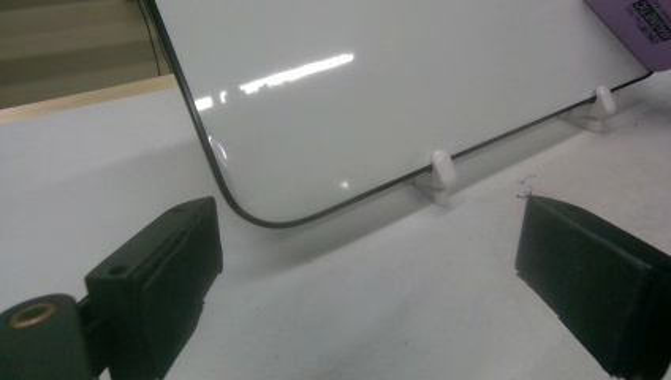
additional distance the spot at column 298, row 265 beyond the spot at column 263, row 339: 3 cm
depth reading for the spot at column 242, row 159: 17 cm
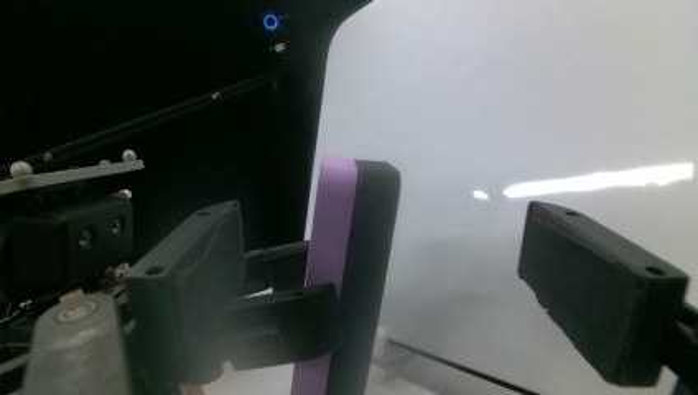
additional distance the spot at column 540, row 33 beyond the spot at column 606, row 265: 13 cm
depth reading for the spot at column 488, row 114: 22 cm
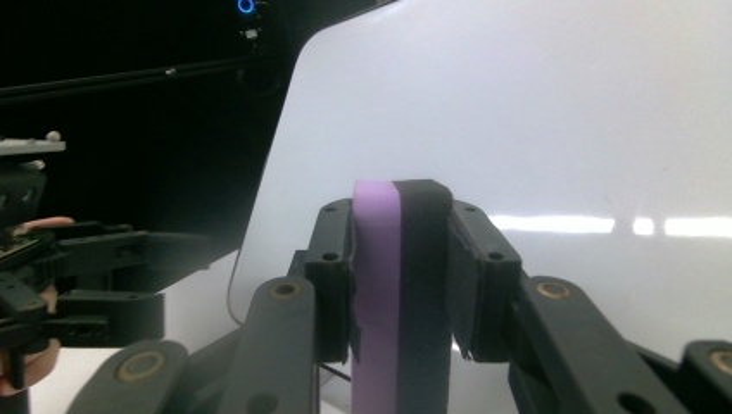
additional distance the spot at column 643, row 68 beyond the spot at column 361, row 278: 8 cm
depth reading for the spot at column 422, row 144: 25 cm
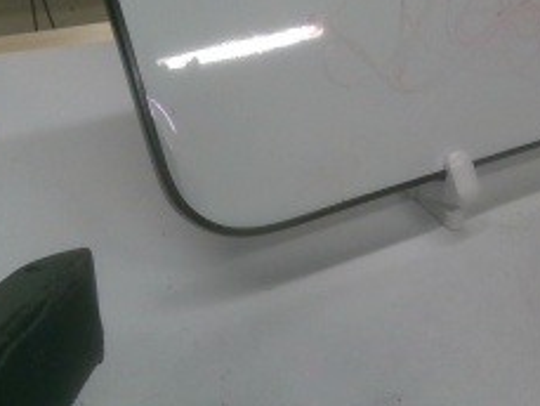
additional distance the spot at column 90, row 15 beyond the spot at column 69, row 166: 112 cm
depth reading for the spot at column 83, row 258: 9 cm
